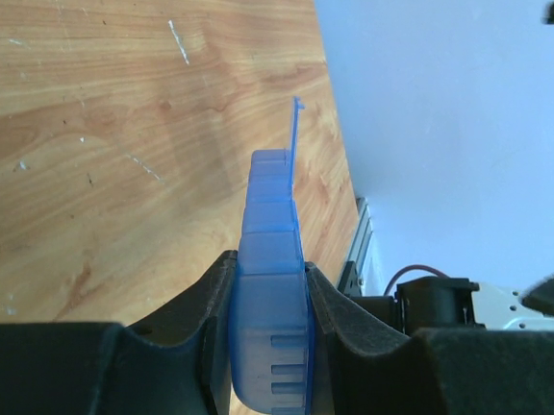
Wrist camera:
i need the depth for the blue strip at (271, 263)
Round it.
12cm.
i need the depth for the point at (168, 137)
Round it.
21cm.
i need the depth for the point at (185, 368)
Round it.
5cm.
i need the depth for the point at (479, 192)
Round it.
66cm.
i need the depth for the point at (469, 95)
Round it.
61cm.
